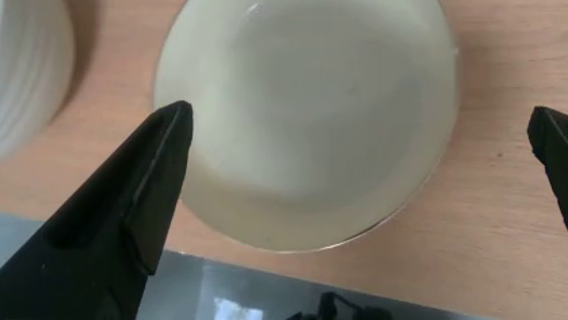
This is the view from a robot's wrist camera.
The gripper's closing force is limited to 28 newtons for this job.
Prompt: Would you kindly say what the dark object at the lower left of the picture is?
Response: It appears to be one of the gripper's black fingers.

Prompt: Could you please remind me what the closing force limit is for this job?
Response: The closing force limit is 28 newtons.

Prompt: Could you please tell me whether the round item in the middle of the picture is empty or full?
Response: It looks empty.

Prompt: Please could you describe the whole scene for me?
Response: A pale, round plate or shallow bowl sits on a light wooden surface, with part of another whitish object at the upper left. Black gripper fingers reach in from the left and right edges. Along the bottom is a grey, shiny area with a bright reflection and a small dark shape.

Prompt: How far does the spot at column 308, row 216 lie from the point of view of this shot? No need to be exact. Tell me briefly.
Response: Close to 211 millimetres.

